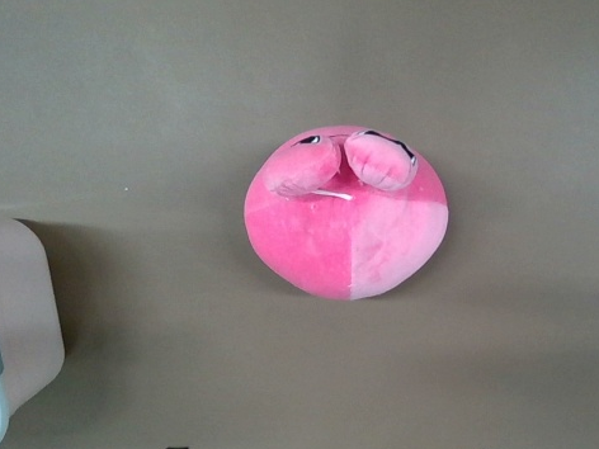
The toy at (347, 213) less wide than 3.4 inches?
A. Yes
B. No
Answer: B. No
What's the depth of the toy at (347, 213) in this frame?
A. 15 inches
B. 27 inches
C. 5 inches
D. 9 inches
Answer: A. 15 inches
